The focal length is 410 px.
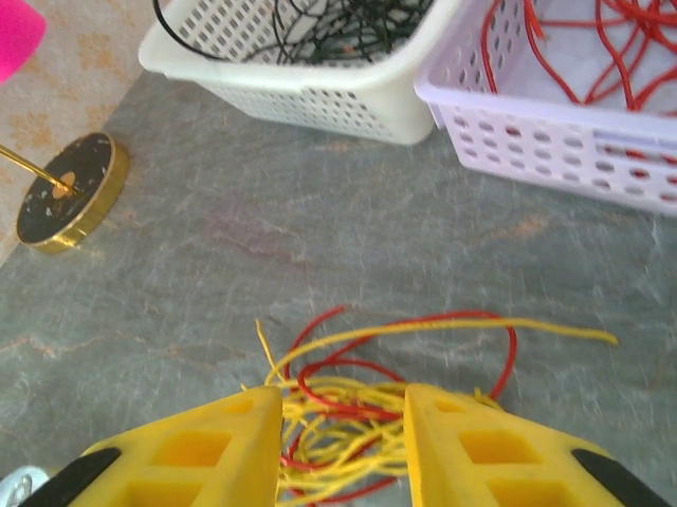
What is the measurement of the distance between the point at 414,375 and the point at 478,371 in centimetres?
3.6

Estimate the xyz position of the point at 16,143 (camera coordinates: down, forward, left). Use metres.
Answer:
(-0.141, 0.540, 0.430)

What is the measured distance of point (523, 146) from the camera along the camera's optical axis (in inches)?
8.61

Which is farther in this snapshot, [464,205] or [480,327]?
[464,205]

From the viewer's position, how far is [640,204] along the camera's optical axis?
8.43 inches

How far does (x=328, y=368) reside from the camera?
25.9cm

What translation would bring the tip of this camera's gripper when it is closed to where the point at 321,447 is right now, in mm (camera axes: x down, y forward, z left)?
(77, 140, 13)

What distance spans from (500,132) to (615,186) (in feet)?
0.21

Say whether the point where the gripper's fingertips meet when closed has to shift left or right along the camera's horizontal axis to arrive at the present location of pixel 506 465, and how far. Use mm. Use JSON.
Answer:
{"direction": "right", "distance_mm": 23}

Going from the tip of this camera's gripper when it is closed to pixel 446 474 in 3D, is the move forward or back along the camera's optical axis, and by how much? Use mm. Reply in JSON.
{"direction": "back", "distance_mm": 35}

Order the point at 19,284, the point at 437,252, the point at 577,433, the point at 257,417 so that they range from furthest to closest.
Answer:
the point at 19,284 → the point at 437,252 → the point at 577,433 → the point at 257,417

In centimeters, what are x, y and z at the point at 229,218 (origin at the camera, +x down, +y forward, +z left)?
(-2.8, 35.8, 9.8)

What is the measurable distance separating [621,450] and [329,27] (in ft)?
1.28

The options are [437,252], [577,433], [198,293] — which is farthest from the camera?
[198,293]

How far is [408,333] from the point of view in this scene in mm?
247

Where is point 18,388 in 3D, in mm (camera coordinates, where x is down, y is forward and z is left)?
(128, 378, 299)

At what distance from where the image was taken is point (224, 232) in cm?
35.2

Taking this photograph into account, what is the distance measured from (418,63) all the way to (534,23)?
127mm

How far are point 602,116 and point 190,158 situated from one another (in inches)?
14.43

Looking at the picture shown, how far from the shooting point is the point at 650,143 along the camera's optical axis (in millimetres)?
162

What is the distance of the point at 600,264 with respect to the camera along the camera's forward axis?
21.9 centimetres

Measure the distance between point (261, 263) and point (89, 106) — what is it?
46.1 cm

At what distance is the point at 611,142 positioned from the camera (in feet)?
0.56

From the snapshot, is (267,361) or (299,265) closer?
(267,361)

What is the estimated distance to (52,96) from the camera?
21.87 inches

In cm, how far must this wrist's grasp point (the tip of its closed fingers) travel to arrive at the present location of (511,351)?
15.4

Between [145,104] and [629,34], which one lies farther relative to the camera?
[145,104]
